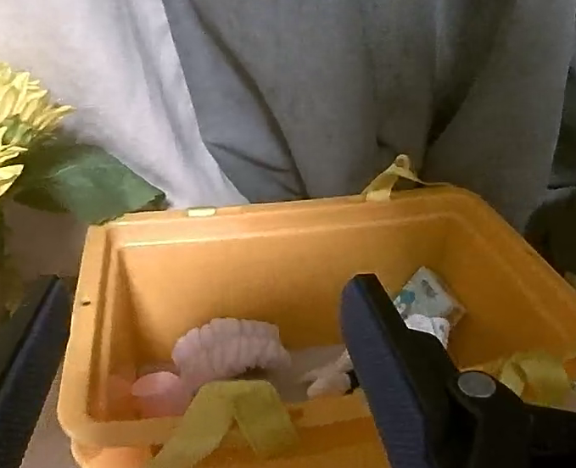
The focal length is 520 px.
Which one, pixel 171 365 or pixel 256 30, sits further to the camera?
pixel 171 365

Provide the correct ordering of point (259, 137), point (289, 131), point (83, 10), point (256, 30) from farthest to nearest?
point (259, 137) → point (289, 131) → point (256, 30) → point (83, 10)

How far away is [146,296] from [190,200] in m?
0.093

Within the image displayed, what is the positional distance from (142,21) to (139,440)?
0.311 metres

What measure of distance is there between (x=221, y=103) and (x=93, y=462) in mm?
315

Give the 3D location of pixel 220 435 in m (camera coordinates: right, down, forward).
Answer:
(-0.025, 0.085, 0.205)

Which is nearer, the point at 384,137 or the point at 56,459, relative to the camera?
the point at 56,459

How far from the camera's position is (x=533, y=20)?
0.315 m

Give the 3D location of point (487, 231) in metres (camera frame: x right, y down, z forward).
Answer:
(0.147, 0.003, 0.365)

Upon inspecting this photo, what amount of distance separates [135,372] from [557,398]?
0.287 m

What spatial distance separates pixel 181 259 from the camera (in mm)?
364

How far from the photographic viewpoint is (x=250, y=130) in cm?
44.3

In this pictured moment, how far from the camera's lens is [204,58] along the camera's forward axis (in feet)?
1.350

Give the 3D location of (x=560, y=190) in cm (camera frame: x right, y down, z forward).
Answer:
(29.9, -3.6, 51.4)

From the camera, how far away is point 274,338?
385mm

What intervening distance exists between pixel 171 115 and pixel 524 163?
29.5 cm

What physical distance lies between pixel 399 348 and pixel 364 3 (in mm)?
305

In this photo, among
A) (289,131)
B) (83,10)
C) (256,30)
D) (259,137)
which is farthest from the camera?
(259,137)

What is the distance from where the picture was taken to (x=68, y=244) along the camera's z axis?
42.3cm

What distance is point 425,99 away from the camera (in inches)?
15.77

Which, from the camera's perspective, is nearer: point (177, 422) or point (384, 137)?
point (177, 422)

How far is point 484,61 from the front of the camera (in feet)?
1.162

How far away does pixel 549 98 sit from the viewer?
0.362m
